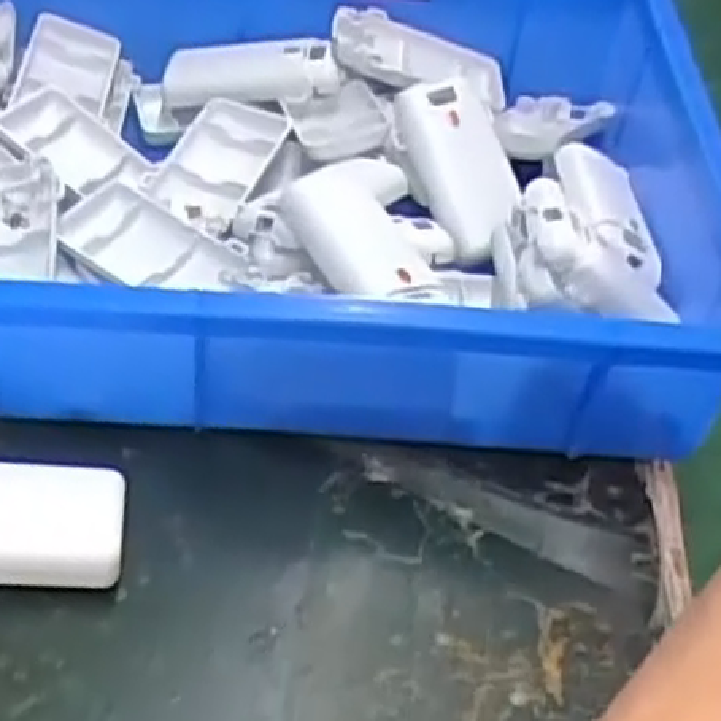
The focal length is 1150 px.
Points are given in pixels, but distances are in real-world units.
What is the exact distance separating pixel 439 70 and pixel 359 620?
344mm

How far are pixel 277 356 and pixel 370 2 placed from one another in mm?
281

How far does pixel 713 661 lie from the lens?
1.029 ft

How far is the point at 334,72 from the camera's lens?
1.983 feet

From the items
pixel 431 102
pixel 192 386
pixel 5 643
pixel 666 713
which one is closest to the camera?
pixel 666 713

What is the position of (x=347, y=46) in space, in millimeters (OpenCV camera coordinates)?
(-8, -163, 614)

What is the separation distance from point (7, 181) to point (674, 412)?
308 mm

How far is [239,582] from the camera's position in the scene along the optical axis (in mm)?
415

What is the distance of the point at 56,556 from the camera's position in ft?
1.275

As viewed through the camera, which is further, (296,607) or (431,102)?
(431,102)

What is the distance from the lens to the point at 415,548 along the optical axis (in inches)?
17.11

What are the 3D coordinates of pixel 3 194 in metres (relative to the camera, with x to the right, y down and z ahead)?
(-0.163, -0.076, 0.523)

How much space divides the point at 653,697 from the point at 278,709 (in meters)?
0.130

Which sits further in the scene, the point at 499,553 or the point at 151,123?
the point at 151,123

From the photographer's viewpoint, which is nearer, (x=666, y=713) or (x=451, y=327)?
(x=666, y=713)

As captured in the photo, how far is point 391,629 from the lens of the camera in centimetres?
41.0

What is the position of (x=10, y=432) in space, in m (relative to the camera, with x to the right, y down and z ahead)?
(-0.143, 0.029, 0.461)

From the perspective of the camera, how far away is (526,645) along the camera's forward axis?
409 mm

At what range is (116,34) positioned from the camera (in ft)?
2.135

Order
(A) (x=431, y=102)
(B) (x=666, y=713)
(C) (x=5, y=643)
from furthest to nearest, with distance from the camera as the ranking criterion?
1. (A) (x=431, y=102)
2. (C) (x=5, y=643)
3. (B) (x=666, y=713)

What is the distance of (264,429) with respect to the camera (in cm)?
46.1

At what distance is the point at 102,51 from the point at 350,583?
14.07 inches

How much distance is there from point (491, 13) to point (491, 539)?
0.313 meters
